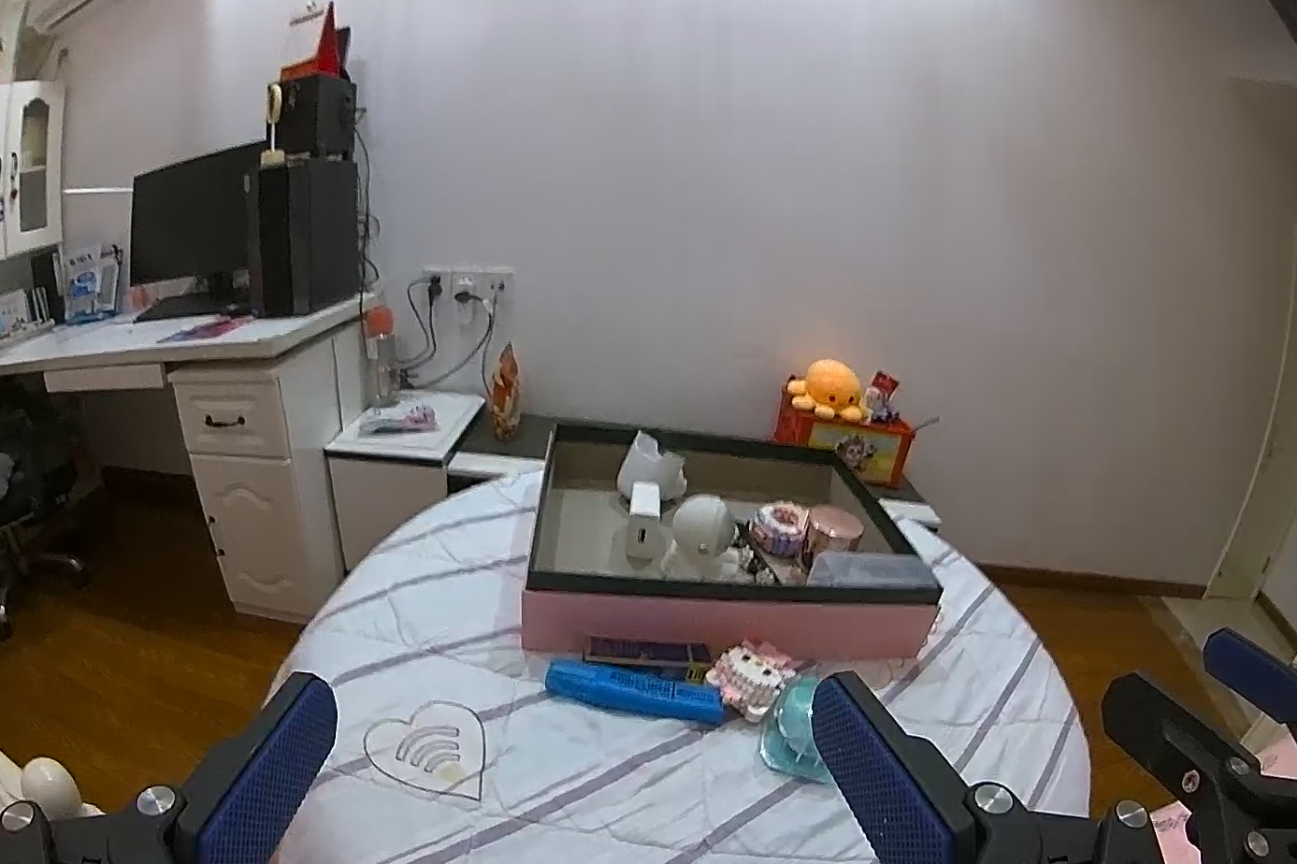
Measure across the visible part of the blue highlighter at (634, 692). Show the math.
Actual span ≈ 10.5 cm
Edge pixels: (546, 675), (726, 710)
Span in pixels = √((726 - 546)² + (710 - 675)²) = 183 px
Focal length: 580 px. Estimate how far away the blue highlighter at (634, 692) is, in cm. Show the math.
Depth = focal length × actual span / span in pixels = 580 × 10.5 / 183 = 33.3 cm
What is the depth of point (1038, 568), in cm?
161.5
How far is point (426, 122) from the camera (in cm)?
121.1
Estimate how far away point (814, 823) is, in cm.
24.4
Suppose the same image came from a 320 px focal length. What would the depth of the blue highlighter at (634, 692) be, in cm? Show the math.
Depth = focal length × actual span / span in pixels = 320 × 10.5 / 183 = 18.4 cm
